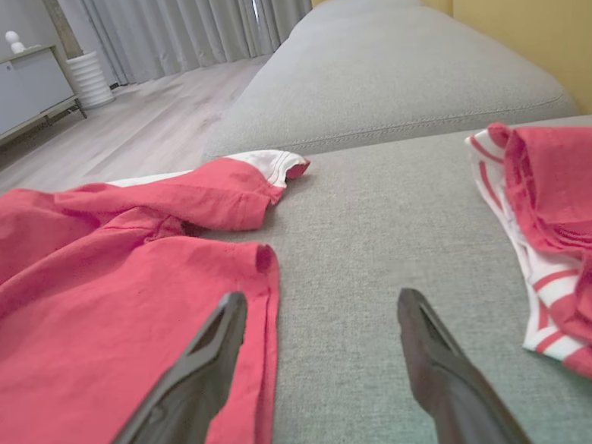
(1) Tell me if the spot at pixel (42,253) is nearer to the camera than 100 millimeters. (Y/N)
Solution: N
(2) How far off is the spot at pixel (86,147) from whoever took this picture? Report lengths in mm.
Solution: Its depth is about 2179 millimeters.
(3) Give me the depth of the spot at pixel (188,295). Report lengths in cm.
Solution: About 19.6 centimeters.
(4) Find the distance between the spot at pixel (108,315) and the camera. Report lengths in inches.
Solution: About 7.4 inches.
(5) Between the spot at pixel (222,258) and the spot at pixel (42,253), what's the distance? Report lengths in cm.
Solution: My estimate is 14.2 centimeters.
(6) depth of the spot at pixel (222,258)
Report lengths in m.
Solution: Maybe 0.203 meters.
